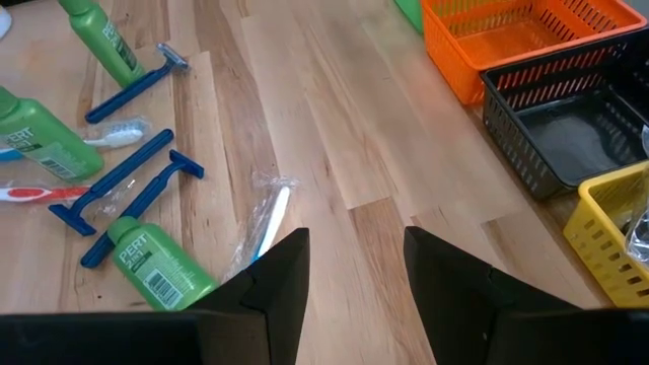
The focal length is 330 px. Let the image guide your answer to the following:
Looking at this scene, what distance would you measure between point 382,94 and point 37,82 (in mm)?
402

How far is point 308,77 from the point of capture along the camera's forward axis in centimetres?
34.6

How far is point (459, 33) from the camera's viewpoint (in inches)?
13.73

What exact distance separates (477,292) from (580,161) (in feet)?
0.88

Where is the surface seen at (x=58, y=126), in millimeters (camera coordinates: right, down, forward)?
(-220, -45, 261)

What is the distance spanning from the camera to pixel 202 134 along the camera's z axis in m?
0.32

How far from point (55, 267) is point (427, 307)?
30.0 centimetres

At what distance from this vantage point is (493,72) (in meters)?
0.25

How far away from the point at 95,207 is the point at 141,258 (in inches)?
3.60

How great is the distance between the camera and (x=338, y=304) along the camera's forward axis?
0.23 metres

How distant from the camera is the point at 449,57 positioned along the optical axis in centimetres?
29.0

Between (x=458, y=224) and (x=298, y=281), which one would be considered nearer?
(x=298, y=281)

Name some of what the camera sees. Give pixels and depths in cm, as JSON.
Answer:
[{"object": "orange bin", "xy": [517, 37], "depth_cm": 34.4}]

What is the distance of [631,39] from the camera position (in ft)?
0.87

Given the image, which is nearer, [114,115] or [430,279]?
[430,279]

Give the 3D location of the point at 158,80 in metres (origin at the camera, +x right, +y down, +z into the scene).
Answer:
(-0.193, -0.113, 0.364)

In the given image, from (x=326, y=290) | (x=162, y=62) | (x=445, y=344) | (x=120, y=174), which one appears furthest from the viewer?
(x=162, y=62)

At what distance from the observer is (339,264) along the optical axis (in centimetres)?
24.0
